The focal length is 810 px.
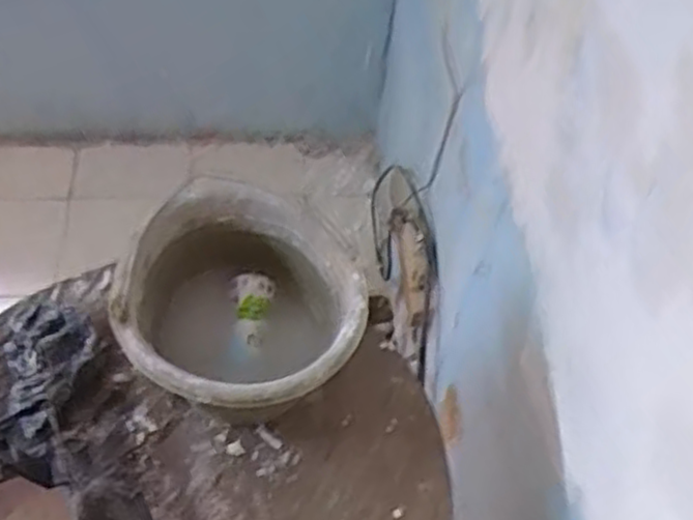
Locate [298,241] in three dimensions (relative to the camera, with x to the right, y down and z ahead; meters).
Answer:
(-0.053, -0.020, 0.884)

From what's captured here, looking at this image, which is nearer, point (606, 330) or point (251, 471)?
point (606, 330)

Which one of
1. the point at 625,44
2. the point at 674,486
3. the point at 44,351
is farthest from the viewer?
the point at 44,351

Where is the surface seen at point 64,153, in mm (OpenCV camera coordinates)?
(-757, -285, 2132)

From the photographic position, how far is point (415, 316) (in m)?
1.48

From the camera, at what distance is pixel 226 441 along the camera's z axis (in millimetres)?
869

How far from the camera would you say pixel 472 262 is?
1.19 meters

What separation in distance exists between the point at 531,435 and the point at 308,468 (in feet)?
0.92

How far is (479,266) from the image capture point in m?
1.18

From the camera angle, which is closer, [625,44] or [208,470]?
[625,44]

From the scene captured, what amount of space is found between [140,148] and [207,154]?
0.18 m

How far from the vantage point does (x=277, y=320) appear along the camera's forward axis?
0.89 m

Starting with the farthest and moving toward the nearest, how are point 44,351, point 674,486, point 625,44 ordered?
point 44,351
point 625,44
point 674,486

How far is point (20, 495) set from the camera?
759 millimetres

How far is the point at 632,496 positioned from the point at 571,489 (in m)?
0.13

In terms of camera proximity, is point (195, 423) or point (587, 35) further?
point (195, 423)

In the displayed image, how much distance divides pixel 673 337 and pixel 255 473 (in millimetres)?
442

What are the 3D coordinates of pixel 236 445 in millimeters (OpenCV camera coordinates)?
(-119, 201, 868)

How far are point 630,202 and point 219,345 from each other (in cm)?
44.5

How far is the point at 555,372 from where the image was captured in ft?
2.83

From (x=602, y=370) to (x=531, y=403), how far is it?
8.15 inches

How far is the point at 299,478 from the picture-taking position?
844mm

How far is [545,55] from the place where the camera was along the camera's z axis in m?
0.89
